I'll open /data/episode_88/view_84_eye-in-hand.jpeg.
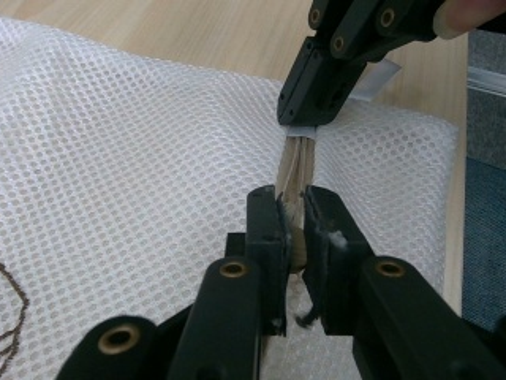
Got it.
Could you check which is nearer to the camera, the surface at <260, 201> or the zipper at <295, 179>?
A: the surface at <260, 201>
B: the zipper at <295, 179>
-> A
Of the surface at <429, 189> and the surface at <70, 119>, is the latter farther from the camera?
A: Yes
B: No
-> A
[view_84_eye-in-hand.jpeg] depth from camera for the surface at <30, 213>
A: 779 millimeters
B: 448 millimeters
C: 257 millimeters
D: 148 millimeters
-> D
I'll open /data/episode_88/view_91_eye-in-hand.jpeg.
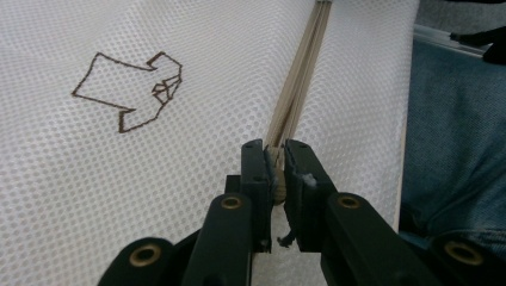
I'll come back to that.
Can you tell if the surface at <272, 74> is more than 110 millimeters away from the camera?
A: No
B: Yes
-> B
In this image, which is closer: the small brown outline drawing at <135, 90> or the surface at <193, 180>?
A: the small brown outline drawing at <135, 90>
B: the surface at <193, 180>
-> B
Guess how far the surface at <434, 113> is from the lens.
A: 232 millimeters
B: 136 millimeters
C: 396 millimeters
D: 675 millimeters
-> A
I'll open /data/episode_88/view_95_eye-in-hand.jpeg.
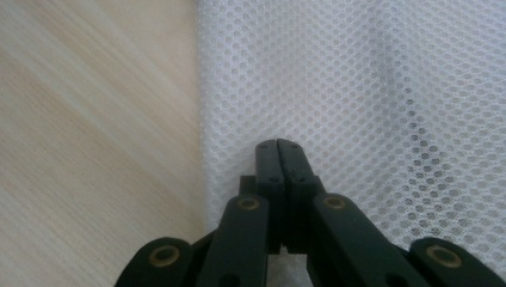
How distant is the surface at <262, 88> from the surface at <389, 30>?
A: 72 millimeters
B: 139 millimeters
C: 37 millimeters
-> A
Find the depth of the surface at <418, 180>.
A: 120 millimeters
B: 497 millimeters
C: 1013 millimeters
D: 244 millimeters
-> A
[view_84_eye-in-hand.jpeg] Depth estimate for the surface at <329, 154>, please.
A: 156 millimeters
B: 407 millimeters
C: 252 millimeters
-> A
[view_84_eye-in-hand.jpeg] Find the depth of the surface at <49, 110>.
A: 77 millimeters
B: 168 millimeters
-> B
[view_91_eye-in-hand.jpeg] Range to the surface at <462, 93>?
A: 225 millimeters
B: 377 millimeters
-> A
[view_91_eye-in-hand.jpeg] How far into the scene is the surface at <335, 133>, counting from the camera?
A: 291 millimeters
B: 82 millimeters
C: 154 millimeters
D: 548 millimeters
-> C
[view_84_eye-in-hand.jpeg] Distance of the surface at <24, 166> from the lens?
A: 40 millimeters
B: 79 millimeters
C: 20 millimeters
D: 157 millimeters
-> D
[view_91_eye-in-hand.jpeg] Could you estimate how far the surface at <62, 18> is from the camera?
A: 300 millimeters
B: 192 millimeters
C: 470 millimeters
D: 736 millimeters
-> B
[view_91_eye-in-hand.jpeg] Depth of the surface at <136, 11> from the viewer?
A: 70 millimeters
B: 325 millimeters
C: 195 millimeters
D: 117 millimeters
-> C
